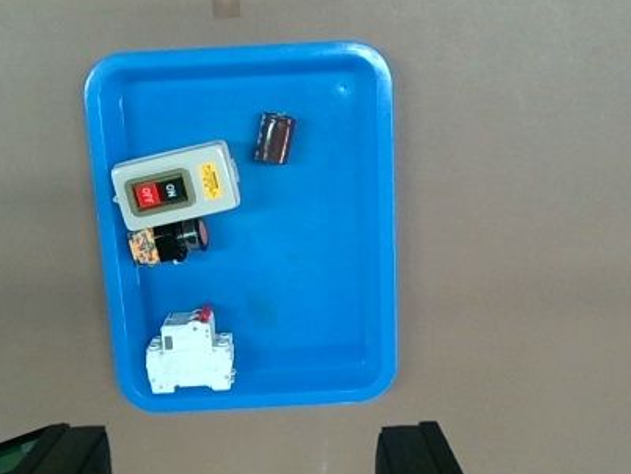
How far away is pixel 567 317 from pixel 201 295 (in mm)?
359

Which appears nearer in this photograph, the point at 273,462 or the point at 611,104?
the point at 611,104

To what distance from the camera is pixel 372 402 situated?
2.032ft

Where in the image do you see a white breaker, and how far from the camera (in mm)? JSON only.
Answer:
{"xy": [192, 358], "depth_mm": 556}

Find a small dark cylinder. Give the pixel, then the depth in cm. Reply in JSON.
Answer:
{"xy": [277, 140], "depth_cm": 52.8}

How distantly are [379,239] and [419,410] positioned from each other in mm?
194

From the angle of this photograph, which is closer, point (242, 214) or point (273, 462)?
point (242, 214)

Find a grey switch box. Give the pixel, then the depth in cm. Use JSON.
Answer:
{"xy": [178, 184], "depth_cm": 50.1}

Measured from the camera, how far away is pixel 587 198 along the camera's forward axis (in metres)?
0.585

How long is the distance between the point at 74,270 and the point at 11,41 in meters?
0.214

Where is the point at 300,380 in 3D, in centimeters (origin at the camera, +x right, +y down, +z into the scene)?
(-1.5, 13.8, 58.9)

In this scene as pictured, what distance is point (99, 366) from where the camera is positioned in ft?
1.941

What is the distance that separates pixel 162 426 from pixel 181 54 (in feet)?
1.194

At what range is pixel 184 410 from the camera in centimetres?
57.3

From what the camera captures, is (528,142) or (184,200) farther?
(528,142)

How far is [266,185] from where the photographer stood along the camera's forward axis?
1.838 feet

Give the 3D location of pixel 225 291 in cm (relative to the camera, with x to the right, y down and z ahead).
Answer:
(-8.7, 5.2, 58.2)

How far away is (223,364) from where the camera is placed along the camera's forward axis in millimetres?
560

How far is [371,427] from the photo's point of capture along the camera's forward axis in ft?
2.052

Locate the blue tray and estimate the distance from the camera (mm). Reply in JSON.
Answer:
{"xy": [327, 236], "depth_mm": 575}

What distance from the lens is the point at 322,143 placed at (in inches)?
21.84
